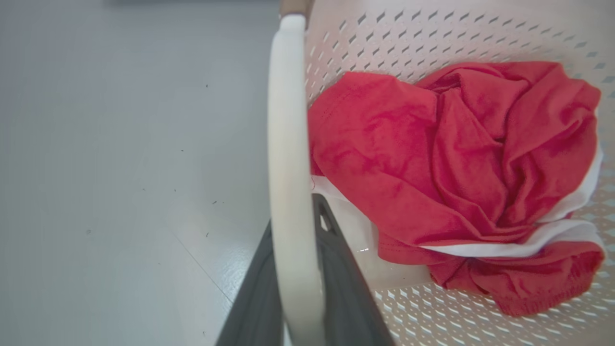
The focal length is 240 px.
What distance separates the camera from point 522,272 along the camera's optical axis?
0.523 feet

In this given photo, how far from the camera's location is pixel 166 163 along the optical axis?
0.829 ft

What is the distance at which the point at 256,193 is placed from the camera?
0.258m

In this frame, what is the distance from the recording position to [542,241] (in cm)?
15.4

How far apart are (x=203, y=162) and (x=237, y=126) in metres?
0.054

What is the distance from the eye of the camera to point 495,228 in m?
0.162

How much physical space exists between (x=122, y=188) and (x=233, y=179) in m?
0.113

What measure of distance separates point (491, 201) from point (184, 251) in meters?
0.279

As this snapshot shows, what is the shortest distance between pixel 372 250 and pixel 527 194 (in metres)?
0.122

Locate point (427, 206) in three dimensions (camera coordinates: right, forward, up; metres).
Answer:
(0.083, 0.162, -0.016)

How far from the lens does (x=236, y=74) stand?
271mm

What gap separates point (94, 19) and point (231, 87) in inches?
6.67

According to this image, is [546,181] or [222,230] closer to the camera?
[546,181]

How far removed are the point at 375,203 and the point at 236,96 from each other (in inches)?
7.85

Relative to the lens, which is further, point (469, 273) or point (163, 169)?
point (163, 169)

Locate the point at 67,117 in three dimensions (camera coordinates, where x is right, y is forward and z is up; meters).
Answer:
(-0.252, 0.240, 0.070)

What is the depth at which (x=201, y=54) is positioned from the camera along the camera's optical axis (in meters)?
0.267

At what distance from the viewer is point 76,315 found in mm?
221

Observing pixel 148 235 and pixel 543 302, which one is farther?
pixel 148 235

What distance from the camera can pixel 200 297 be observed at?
24.2 cm

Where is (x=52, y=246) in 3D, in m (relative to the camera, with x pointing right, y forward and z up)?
(-0.255, 0.226, -0.063)
